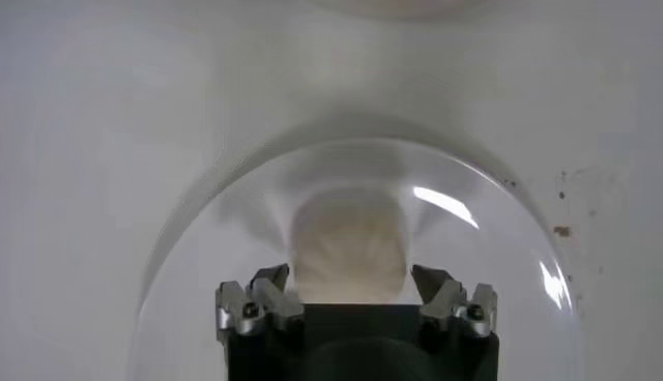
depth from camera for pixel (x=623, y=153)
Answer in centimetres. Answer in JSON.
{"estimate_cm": 28.1}
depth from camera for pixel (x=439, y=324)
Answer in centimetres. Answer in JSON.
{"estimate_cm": 14.7}
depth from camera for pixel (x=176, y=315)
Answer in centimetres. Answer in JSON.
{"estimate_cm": 22.5}
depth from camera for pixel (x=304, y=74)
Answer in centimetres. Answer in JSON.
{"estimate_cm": 25.2}
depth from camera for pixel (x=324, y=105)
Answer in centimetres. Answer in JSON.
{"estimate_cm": 25.4}
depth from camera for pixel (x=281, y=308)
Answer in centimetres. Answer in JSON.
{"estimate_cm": 15.2}
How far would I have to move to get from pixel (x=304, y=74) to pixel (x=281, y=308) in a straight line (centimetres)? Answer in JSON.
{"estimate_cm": 17.2}
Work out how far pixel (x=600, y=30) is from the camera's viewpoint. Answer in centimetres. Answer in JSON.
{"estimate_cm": 27.9}
